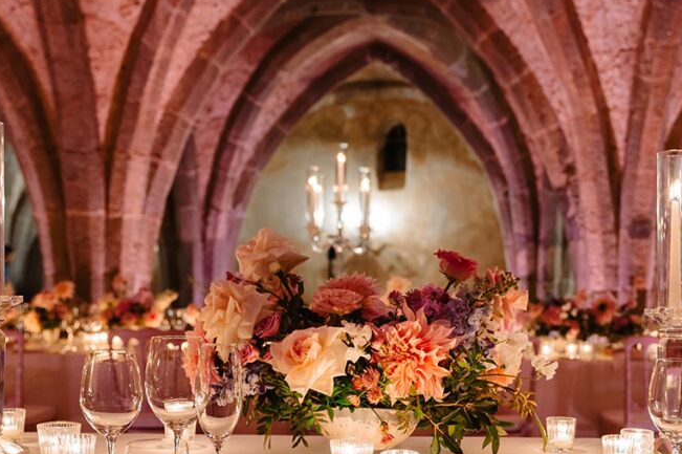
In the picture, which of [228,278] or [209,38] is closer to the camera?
[228,278]

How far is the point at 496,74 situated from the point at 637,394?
15.6 feet

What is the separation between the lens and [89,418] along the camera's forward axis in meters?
1.55

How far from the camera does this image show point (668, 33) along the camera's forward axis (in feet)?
22.6

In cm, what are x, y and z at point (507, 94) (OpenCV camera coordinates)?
(156, -124, 852)

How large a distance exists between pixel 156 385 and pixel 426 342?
0.51 m

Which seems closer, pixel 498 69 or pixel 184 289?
pixel 498 69

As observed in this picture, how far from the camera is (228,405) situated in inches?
61.2

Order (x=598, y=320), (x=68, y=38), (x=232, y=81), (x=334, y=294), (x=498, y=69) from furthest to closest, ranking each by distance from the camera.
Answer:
(x=232, y=81), (x=498, y=69), (x=68, y=38), (x=598, y=320), (x=334, y=294)

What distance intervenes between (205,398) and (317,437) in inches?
31.9

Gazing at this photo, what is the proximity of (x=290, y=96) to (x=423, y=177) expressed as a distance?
12.3 ft

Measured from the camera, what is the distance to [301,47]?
1095 centimetres

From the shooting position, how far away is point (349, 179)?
15580 millimetres

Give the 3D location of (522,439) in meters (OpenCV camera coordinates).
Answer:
(0.47, 0.55, 2.33)

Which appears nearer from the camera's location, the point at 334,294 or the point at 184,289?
the point at 334,294

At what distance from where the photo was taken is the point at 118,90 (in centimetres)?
718

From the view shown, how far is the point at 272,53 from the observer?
433 inches

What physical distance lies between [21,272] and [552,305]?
12678 mm

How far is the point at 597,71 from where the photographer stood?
284 inches

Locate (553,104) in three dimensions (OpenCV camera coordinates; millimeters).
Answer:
(1911, -1100, 8159)

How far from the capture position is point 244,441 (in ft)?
7.25

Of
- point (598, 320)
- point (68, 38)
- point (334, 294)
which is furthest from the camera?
point (68, 38)

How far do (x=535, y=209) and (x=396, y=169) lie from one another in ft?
15.5
